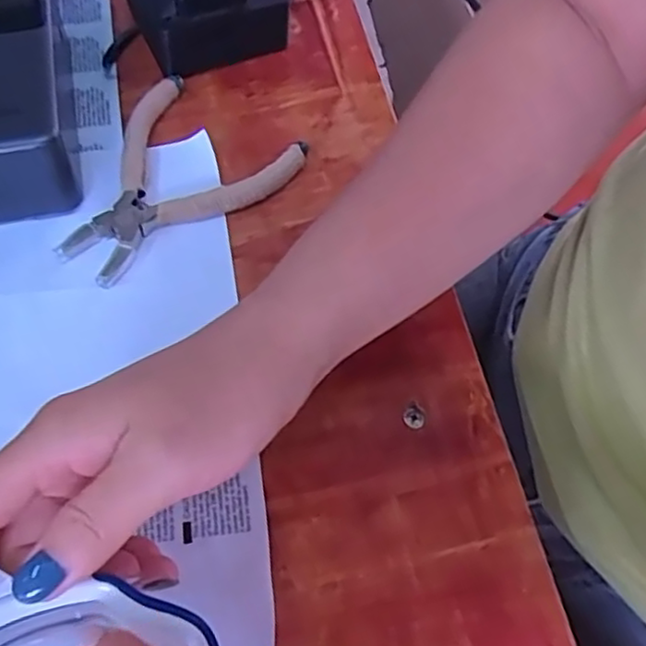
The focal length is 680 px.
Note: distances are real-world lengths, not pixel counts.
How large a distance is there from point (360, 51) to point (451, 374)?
0.206 m

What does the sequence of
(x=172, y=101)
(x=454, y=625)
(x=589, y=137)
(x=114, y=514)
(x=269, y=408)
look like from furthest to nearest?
(x=172, y=101) > (x=589, y=137) > (x=454, y=625) > (x=269, y=408) > (x=114, y=514)

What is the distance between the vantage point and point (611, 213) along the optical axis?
0.335m

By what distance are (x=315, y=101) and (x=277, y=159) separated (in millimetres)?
55

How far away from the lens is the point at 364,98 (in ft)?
1.277

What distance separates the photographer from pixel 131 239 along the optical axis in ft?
1.052

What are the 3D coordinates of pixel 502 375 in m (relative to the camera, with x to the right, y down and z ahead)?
(0.103, 0.030, 0.401)

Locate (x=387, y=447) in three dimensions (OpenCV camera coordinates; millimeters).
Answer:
(27, 53, 291)

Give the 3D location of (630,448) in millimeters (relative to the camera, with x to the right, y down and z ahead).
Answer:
(127, 52, 292)

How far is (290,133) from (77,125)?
0.381ft

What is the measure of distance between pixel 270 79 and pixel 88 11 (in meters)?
0.125

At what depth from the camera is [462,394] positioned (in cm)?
30.6

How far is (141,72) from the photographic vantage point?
0.389 metres

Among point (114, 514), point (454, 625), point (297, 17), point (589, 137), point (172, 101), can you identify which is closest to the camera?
point (114, 514)

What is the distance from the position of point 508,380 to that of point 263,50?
237mm

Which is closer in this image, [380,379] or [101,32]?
[380,379]

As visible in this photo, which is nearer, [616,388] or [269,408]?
[269,408]

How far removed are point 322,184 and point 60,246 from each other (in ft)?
0.446

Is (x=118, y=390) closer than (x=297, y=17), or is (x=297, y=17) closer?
(x=118, y=390)

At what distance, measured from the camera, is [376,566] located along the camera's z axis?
0.266m

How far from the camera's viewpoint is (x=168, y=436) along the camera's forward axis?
0.189m

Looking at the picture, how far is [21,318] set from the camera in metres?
0.302

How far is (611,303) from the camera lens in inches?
12.26
